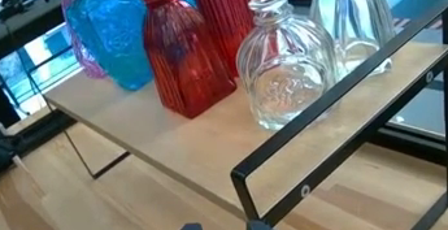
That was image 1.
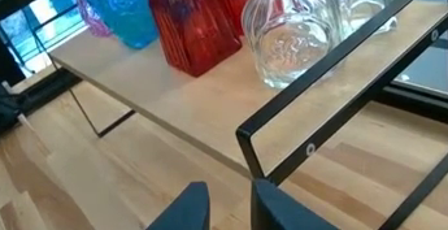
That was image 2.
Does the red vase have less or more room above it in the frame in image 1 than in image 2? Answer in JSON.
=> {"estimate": "more"}
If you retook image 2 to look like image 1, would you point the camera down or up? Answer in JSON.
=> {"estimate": "up"}
